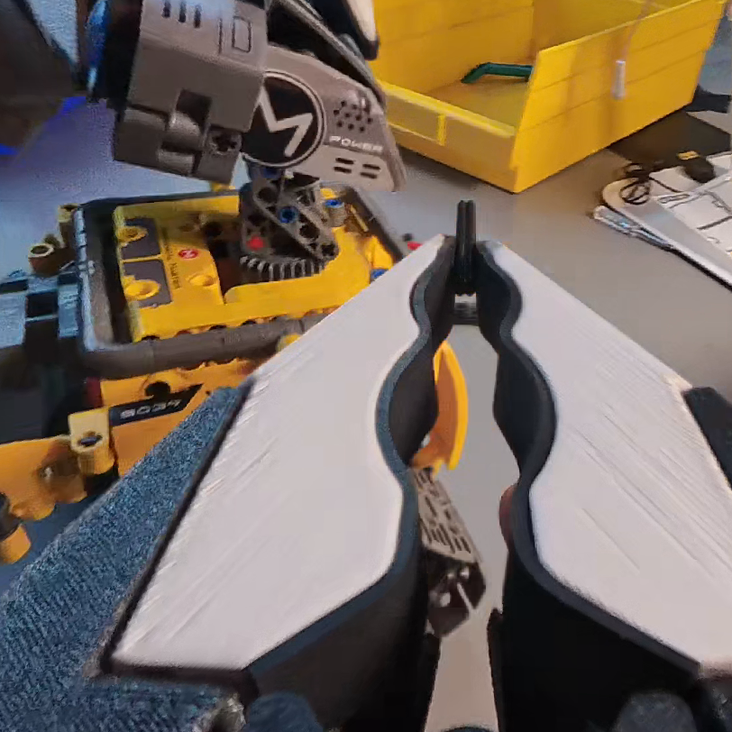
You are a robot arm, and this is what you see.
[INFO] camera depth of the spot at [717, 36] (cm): 312.0
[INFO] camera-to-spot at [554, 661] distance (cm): 7.4
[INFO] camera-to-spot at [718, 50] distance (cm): 294.3
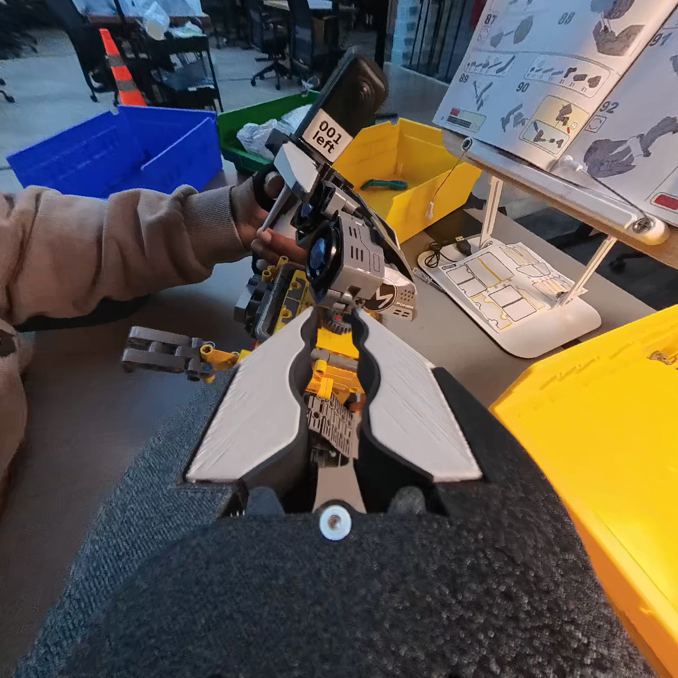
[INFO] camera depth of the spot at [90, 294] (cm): 31.5
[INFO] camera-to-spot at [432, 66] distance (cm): 444.1
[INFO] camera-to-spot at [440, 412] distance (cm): 7.9
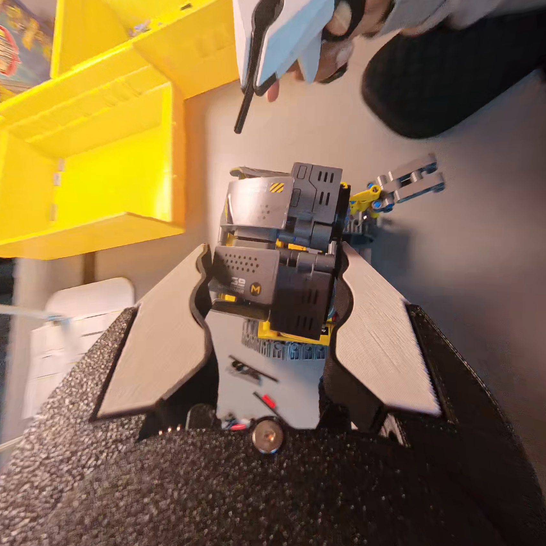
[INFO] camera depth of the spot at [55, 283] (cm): 42.1
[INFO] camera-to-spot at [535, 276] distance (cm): 23.1
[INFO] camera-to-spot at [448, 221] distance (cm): 26.1
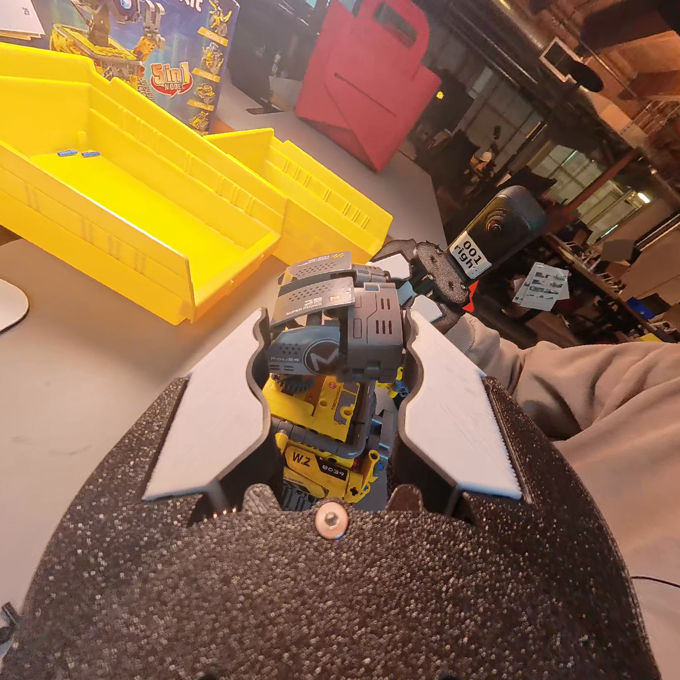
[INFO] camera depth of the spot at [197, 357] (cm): 29.1
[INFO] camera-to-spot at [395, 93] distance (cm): 75.5
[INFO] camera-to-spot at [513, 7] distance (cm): 389.3
